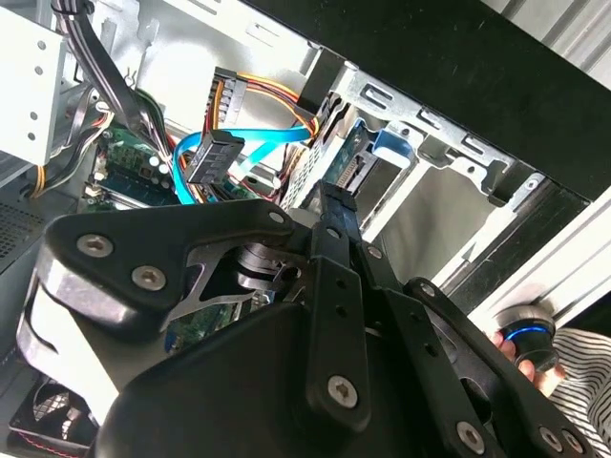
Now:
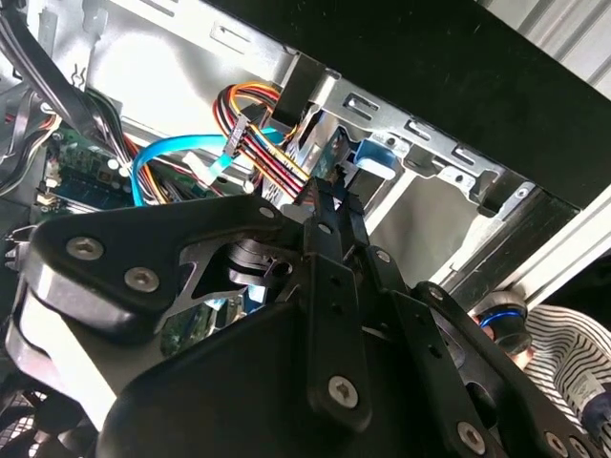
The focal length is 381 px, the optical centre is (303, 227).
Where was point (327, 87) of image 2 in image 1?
[347, 78]
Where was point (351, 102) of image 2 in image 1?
[368, 92]
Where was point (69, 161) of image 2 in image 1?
[115, 158]
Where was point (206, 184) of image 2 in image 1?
[237, 179]
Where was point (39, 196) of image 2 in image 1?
[87, 188]
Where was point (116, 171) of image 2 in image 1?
[157, 168]
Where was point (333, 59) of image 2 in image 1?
[351, 52]
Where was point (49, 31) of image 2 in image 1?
[108, 39]
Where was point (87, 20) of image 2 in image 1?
[141, 29]
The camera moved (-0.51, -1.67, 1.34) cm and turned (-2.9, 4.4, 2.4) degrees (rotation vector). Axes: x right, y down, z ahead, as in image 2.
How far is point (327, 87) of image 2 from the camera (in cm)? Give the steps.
Same point in image 1: (347, 78)
Lens distortion: small
Without the rotation = (347, 78) rotated by (2.9, -4.4, -2.4) degrees = (311, 55)
Parallax in y = 55 - 87 = -32 px
Pixels from centre = 55 - 227 = -172 px
Depth = (focal length × move down - pixels from centre × move ahead) / parallax = (381 × (-1.67) - (-172) × 1.34) / (-32) = (-636.27 - (-230.48)) / (-32) = -405.79 / (-32) = 12.7 cm
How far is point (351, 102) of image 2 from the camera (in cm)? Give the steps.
Same point in image 1: (368, 92)
Lens distortion: small
Without the rotation = (368, 92) rotated by (2.9, -4.4, -2.4) degrees = (333, 69)
Parallax in y = 69 - 102 = -33 px
Pixels from centre = 69 - 227 = -158 px
Depth = (focal length × move down - pixels from centre × move ahead) / parallax = (381 × (-1.67) - (-158) × 1.34) / (-33) = (-636.27 - (-211.72)) / (-33) = -424.55 / (-33) = 12.9 cm
